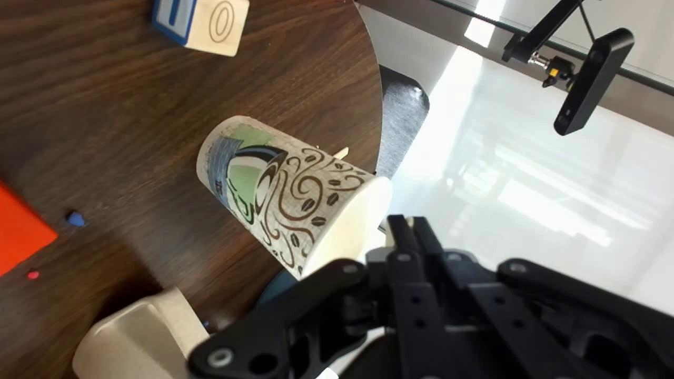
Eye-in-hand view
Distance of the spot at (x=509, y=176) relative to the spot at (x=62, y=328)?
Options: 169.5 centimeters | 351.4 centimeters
169.5 centimeters
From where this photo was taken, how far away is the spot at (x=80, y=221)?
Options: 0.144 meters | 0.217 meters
0.217 meters
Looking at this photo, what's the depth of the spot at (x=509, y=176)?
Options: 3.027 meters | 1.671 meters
1.671 meters
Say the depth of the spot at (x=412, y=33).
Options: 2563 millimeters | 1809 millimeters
1809 millimeters
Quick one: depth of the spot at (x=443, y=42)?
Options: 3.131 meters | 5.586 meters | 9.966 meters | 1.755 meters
1.755 meters
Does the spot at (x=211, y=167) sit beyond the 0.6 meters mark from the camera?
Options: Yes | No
No
